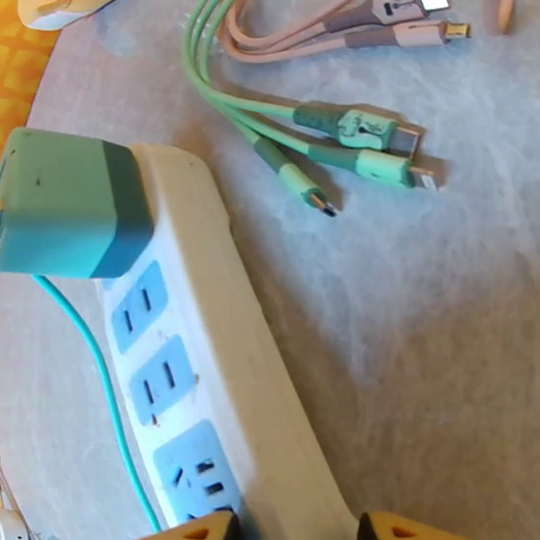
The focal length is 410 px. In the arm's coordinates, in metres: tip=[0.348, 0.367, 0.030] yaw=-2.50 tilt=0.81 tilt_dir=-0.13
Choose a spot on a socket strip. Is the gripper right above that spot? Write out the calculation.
Socket strip: pixel (241, 400)
Going straight down, the gripper lands at: (307, 512)
Gap right in the image ≈ -0.015 m
Gap up in the image ≈ 0.028 m
Image right, in the arm's axes = (cos(yaw), sin(yaw)) = (cos(-2.50), sin(-2.50)) = (-0.801, -0.598)
Image up, in the arm's axes = (-sin(yaw), cos(yaw)) = (0.598, -0.801)
Move = gap right × image right + gap up × image up = -0.015 × (-0.801, -0.598) + 0.028 × (0.598, -0.801) = (0.029, -0.013) m
New position = tip + move = (0.348, 0.367) + (0.029, -0.013) = (0.377, 0.354) m
Distance to move = √(0.029² + (-0.013)²) = 0.032 m
Lined up (within 0.02 m)? 0.032 ≥ 0.02, so no
